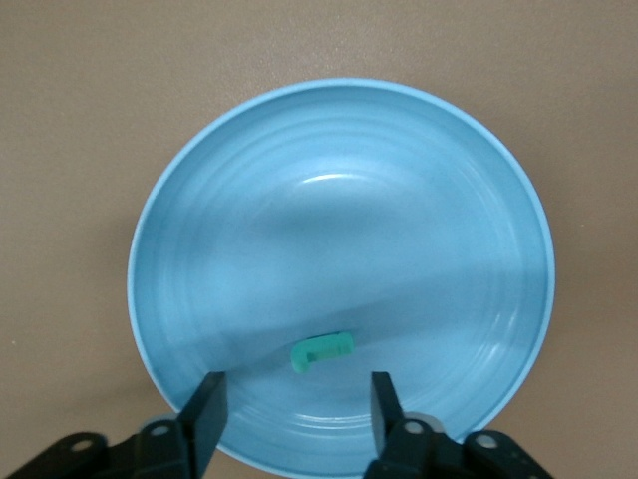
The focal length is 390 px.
how far is it the surface at (105, 411) to the surface at (284, 112)
Measure in centimetres. Answer in a sentence. The Euclidean distance from the surface at (105, 411) to the surface at (284, 112) measures 19.0 centimetres.
Measure how far the surface at (396, 370) and the surface at (321, 430) are from each other. Measure in centimetres. Answer in a sentence. As the crow flies, the surface at (396, 370) to the surface at (321, 430) is 5.1 centimetres.
How far is the surface at (469, 372) from me, looking through this camera, in centimetres? Answer in a sentence. Relative to the camera, the surface at (469, 372) sits at a depth of 20.0 centimetres.
Please tell me the depth of the surface at (321, 430) as seen from the camera. Measure in centimetres. Answer in a sentence. The surface at (321, 430) is at a depth of 20.5 centimetres.
What distance separates the surface at (426, 259) from the camera, in centimetres? Answer in a sentence. The surface at (426, 259) is at a depth of 19.2 centimetres.
